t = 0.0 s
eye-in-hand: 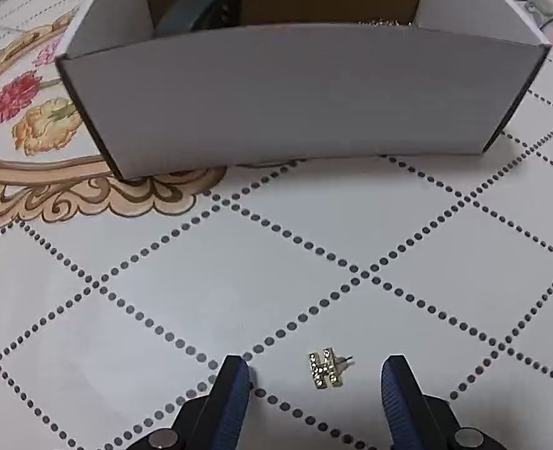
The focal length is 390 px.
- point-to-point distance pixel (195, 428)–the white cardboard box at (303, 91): 11.2 centimetres
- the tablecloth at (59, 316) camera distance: 13.6 centimetres
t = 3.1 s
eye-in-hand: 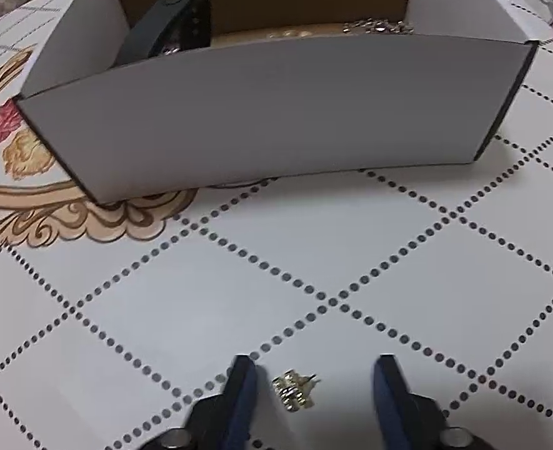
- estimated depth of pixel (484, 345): 12.2 centimetres
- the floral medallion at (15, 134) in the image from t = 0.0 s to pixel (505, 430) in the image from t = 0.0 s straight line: 28.6 centimetres
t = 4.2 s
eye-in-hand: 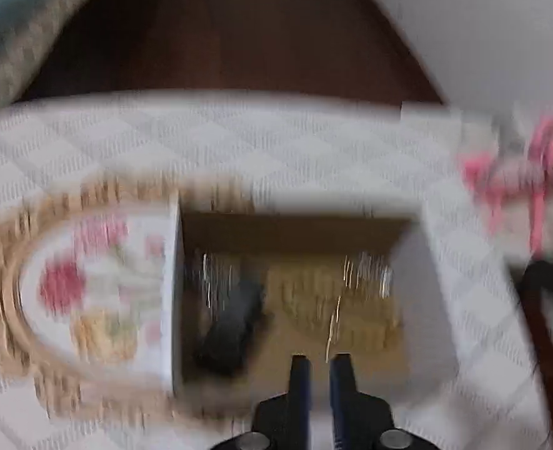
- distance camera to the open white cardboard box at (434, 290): 24.7 centimetres
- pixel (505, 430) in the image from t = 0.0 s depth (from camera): 11.0 centimetres
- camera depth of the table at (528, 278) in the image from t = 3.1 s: 13.2 centimetres
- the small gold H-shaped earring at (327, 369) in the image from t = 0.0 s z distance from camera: 12.6 centimetres
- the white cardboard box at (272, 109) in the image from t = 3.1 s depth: 12.6 centimetres
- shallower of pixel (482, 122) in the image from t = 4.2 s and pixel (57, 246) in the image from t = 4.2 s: Pixel (57, 246) in the image from t = 4.2 s
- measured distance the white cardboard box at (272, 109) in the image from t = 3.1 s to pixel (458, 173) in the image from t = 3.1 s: 9.0 centimetres
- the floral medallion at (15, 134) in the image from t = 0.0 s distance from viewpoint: 18.7 centimetres
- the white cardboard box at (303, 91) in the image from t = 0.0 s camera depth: 13.2 centimetres
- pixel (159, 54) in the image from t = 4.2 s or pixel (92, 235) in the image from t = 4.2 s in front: Pixel (92, 235) in the image from t = 4.2 s
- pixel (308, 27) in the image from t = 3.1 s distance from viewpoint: 21.1 centimetres
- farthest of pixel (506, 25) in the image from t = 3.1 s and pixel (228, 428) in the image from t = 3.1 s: Pixel (506, 25) in the image from t = 3.1 s
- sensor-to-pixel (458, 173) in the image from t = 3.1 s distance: 15.8 centimetres
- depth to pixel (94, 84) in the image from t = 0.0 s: 11.5 centimetres
